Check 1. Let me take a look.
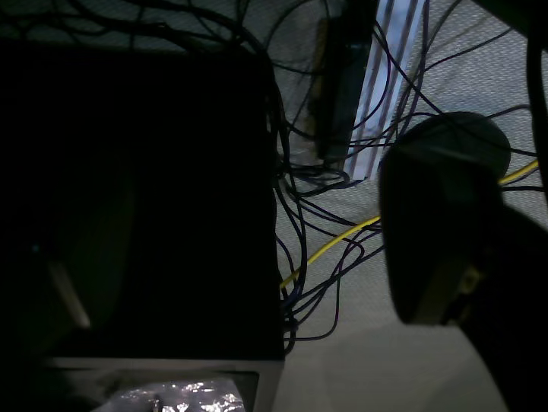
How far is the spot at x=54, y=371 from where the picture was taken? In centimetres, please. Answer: 25.9 cm
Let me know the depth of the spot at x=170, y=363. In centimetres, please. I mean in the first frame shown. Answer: 25.6 cm
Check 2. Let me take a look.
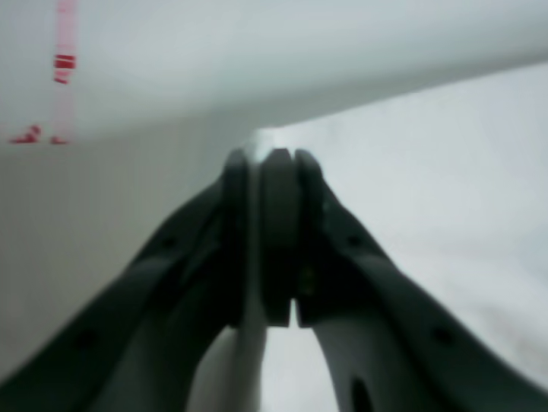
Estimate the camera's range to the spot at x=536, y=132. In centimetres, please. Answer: 20.5 cm
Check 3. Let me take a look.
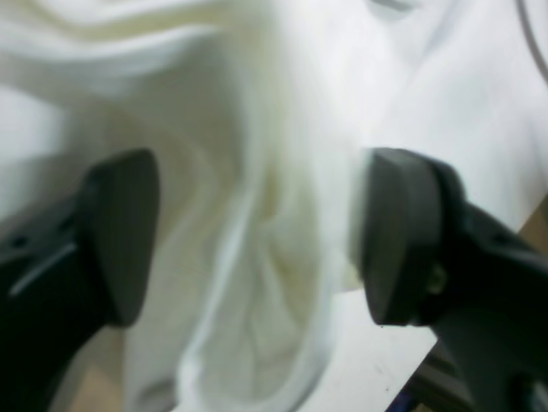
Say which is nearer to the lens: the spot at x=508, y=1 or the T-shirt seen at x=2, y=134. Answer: the T-shirt seen at x=2, y=134
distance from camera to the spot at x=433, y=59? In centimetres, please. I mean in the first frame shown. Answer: 65.2 cm
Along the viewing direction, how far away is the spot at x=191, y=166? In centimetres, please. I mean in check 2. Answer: 19.6 cm
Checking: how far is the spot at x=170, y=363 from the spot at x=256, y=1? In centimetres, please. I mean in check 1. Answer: 50.7 cm
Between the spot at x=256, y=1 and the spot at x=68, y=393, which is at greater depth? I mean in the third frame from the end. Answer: the spot at x=256, y=1
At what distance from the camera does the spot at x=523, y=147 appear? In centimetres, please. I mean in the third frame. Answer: 29.8 cm
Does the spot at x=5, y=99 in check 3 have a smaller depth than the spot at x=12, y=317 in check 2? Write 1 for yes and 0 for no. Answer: 1
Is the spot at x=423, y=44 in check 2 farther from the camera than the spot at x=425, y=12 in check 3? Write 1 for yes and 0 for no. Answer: 0
